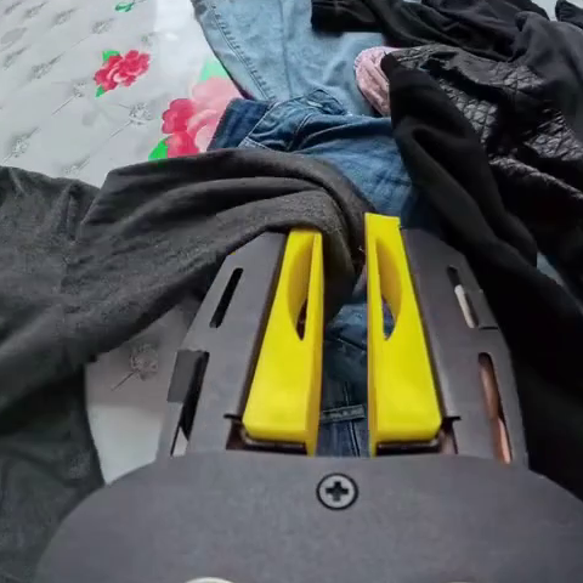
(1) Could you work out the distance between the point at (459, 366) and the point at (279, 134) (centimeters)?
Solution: 29.6
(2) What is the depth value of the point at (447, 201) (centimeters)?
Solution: 19.5
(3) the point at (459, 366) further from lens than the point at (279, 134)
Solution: No
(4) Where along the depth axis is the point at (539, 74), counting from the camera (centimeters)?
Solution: 19.7
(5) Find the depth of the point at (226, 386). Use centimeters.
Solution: 7.2
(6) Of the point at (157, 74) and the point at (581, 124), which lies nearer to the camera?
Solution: point at (581, 124)
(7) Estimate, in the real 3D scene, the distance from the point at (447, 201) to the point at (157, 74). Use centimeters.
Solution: 38.6
